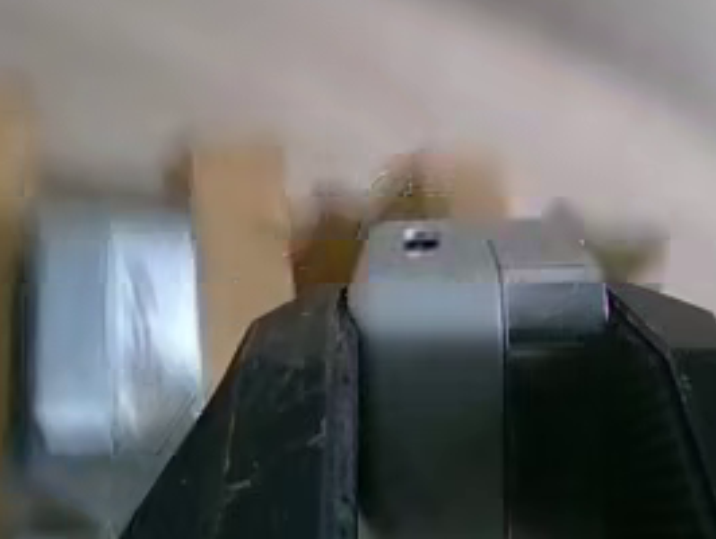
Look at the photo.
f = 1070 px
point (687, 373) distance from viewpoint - 76 millimeters
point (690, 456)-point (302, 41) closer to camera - Point (690, 456)
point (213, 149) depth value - 176 millimeters
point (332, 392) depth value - 78 millimeters
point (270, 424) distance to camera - 74 millimeters
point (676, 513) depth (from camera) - 69 millimeters
